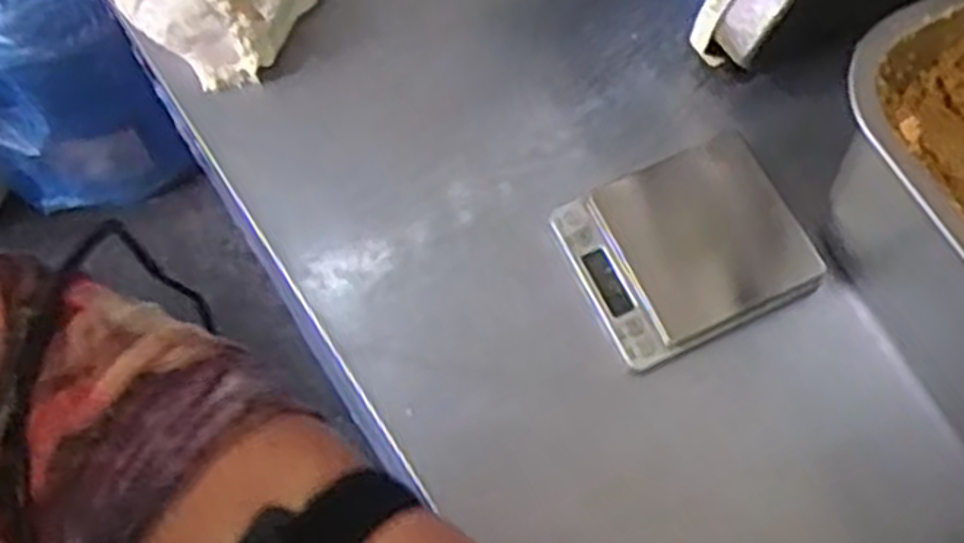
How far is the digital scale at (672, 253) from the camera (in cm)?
58.3
